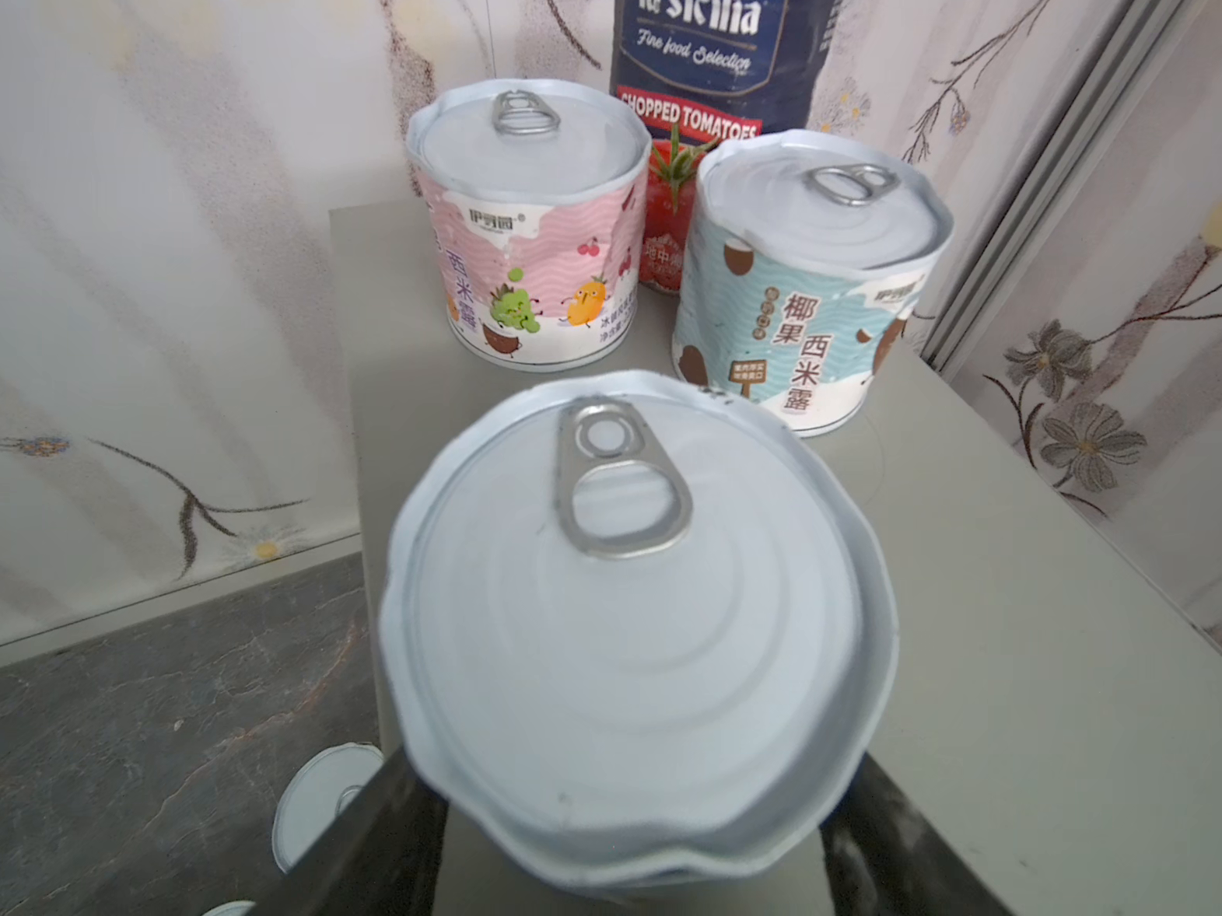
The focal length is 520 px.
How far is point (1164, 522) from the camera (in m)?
0.59
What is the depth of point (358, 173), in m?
0.34
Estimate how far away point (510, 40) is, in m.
0.33
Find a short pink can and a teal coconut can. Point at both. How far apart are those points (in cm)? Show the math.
Short pink can: pixel (529, 155), depth ≈ 15.6 cm
Teal coconut can: pixel (819, 237), depth ≈ 14.3 cm
Difference across the image ≈ 8.7 cm
Depth difference = 15.6 - 14.3 = 1.3 cm
Total distance = sqrt(difference across the image^2 + depth difference^2) = sqrt(8.7^2 + 1.3^2) = 8.8 cm
